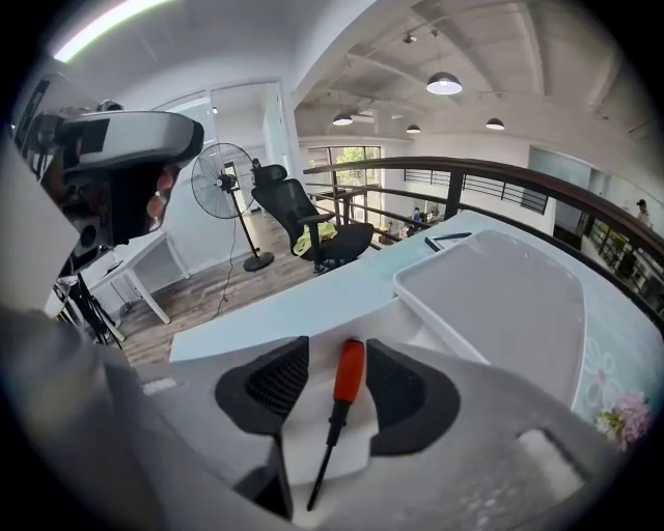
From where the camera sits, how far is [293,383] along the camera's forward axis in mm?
77

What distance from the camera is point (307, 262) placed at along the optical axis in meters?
1.859

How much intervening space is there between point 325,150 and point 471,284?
230.50 inches

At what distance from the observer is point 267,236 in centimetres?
268.3

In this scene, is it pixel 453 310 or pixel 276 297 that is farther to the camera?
pixel 276 297

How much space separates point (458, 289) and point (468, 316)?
0.110 ft

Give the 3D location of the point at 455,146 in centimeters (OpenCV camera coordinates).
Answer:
(428.0, -404.5, 391.7)

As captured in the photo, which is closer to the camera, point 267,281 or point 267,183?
point 267,183

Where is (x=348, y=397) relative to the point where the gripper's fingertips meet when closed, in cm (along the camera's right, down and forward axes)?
(1.9, 7.0, 0.8)

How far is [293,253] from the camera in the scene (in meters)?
1.235

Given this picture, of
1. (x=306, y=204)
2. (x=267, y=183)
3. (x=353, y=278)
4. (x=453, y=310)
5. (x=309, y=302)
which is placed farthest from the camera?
(x=306, y=204)

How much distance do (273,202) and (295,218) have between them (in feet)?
0.728

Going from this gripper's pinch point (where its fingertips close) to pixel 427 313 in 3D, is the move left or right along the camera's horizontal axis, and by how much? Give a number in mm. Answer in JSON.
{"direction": "right", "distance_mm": 83}

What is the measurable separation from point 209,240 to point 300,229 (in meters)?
1.601

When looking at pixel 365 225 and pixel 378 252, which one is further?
pixel 365 225

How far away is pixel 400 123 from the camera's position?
4357mm

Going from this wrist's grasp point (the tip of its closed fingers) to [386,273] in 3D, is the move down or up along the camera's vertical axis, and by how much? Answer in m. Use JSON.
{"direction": "up", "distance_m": 0.030}

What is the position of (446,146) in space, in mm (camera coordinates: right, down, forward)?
(4087, -4184, 4191)

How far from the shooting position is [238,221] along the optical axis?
6.445 feet

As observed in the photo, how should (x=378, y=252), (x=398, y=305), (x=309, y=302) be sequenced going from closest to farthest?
(x=398, y=305), (x=309, y=302), (x=378, y=252)

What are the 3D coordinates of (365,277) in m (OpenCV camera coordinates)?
(0.059, 0.030, 0.289)

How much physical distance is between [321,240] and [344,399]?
109.9cm

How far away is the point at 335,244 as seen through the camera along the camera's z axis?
1.082 meters

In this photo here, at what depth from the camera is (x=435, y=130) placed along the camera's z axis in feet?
13.642

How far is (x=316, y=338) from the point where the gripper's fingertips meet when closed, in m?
0.030

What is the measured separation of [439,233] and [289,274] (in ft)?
5.043

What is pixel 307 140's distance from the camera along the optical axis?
4.141m
